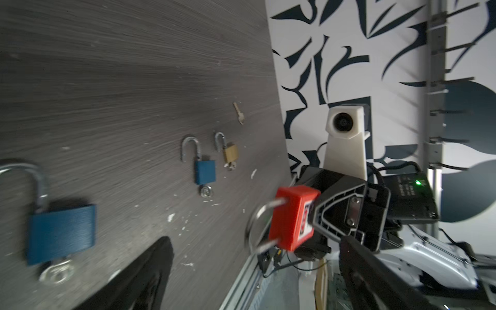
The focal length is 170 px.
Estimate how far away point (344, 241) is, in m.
0.09
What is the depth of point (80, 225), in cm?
14.7
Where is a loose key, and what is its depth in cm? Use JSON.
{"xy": [239, 112], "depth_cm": 40.1}
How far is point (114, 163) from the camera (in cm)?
18.2
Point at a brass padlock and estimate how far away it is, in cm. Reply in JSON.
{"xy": [230, 153], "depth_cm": 35.0}
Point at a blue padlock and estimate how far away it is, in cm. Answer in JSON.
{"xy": [60, 233], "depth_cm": 13.8}
